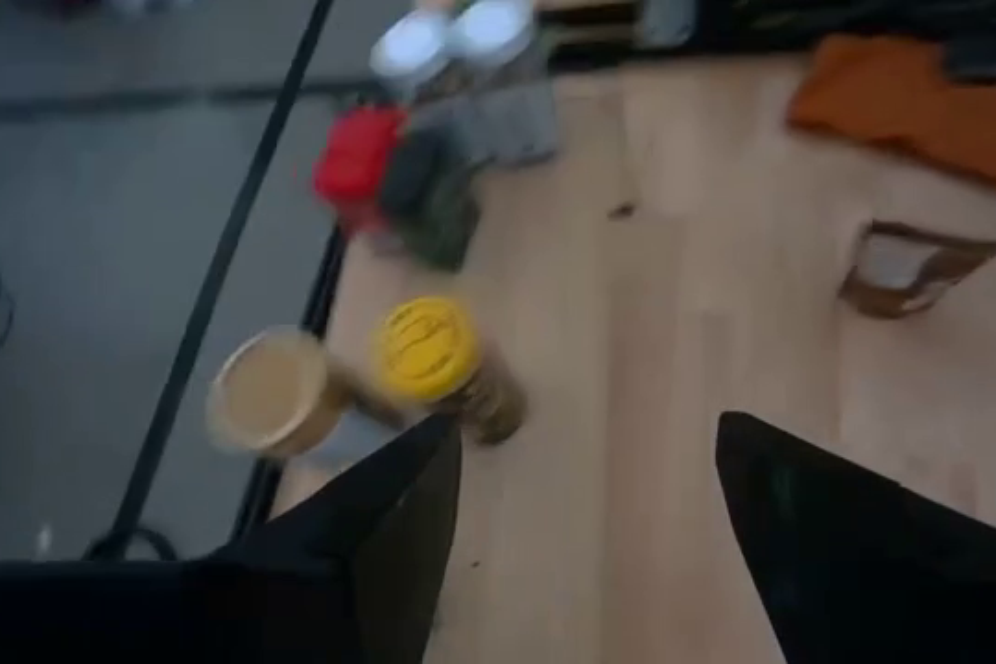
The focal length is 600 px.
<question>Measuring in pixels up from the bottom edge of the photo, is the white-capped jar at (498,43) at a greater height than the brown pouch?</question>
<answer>yes</answer>
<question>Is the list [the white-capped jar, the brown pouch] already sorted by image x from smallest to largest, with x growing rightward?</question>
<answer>yes</answer>
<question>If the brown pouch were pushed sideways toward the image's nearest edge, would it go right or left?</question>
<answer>right</answer>
